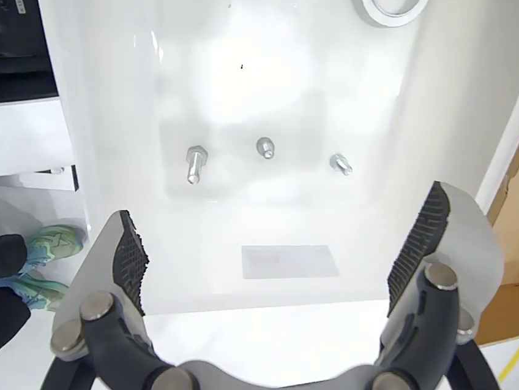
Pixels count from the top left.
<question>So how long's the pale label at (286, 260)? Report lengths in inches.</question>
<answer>I make the pale label at (286, 260) about 2.4 inches.</answer>
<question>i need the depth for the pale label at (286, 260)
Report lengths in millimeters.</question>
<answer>I'd say 188 millimeters.</answer>
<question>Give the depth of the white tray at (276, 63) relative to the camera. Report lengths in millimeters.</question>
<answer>The depth is 192 millimeters.</answer>
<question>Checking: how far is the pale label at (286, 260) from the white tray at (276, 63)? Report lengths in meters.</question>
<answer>approx 0.129 meters</answer>
